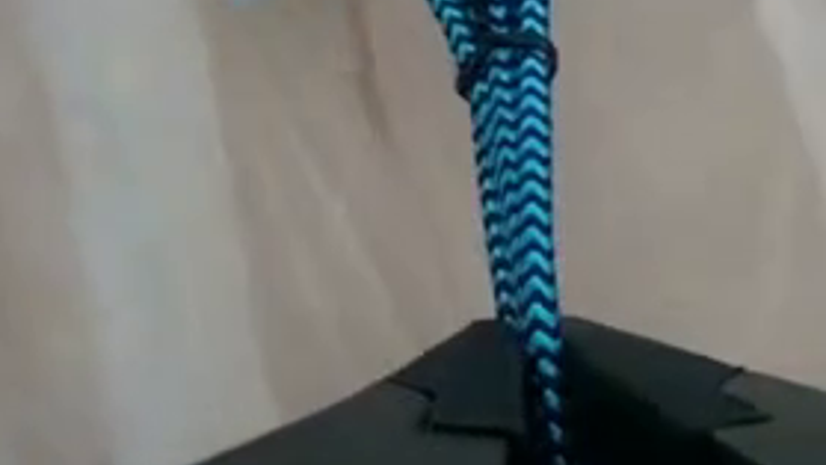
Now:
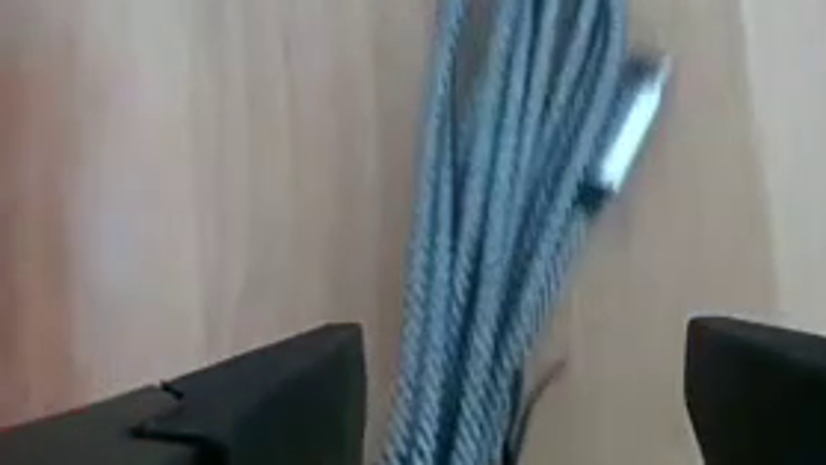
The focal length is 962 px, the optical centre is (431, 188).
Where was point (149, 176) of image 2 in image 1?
out of view
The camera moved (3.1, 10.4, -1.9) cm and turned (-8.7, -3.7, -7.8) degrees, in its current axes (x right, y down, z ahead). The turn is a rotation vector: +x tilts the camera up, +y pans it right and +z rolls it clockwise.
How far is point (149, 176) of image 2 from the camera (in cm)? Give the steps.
In image 1: out of view, so can't triangulate
Depth ≈ 15.0 cm
